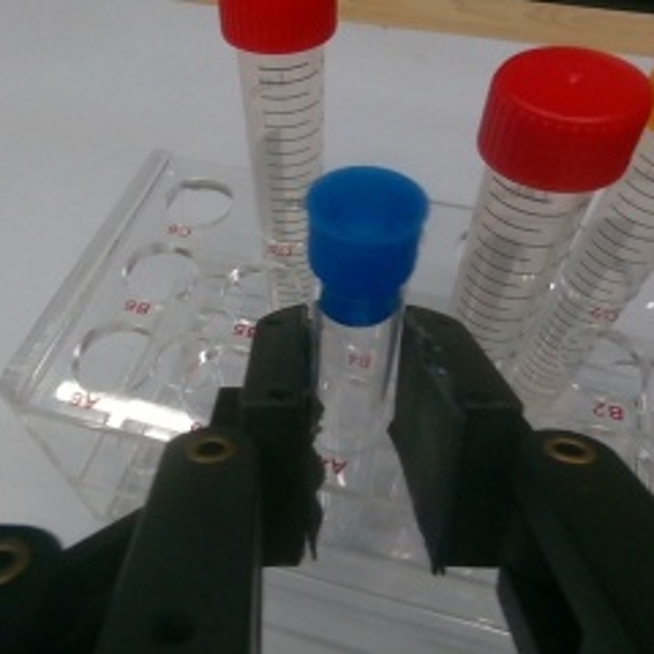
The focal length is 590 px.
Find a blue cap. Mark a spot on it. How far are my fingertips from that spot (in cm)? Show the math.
Where the fingertips would meet: at (343, 361), depth ~ 11.2 cm
Blue cap: at (366, 205), depth ~ 6.6 cm
Forward = object depth - fingertip depth = 6.6 - 11.2 = -4.6 cm
Right of the fingertips ~ -0.1 cm
Down from the fingertips ~ -2.0 cm
Distance = sqrt(forward**2 + right**2 + down**2) = sqrt((-4.6)**2 + (-0.1)**2 + (-2.0)**2) = 5.0 cm
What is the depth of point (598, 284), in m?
0.127
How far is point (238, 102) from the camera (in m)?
0.295
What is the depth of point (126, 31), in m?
0.341
